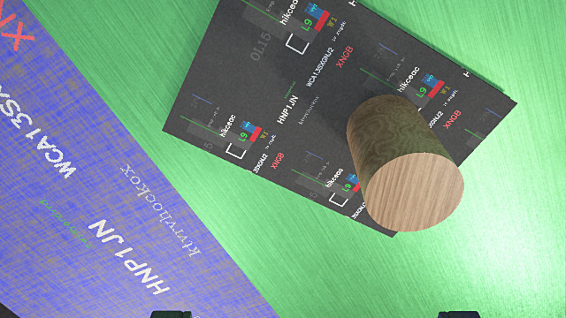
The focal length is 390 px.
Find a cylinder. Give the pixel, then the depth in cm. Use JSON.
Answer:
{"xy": [401, 165], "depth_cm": 17.1}

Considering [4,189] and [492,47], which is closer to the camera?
[492,47]

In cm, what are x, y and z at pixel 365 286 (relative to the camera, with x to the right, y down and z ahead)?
(6.8, 10.5, 32.1)

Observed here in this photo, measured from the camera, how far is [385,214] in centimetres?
18.5

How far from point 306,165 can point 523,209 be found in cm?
16.1

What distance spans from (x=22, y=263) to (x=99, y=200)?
101mm

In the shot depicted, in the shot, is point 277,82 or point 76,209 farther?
point 76,209

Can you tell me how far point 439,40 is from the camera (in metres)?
0.219

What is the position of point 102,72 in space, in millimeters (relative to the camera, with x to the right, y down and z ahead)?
(-107, -51, 231)

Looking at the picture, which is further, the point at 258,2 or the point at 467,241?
the point at 467,241

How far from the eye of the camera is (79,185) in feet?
0.902

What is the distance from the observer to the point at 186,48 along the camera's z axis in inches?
8.79

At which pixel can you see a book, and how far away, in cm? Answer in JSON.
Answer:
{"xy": [308, 88], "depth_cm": 22.5}

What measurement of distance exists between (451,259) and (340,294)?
9.2 centimetres

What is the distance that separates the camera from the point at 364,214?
271mm

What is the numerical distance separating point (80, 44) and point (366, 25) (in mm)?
160

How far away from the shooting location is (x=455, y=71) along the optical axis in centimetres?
21.8

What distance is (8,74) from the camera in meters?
0.234

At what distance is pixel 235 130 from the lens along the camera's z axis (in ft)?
0.784
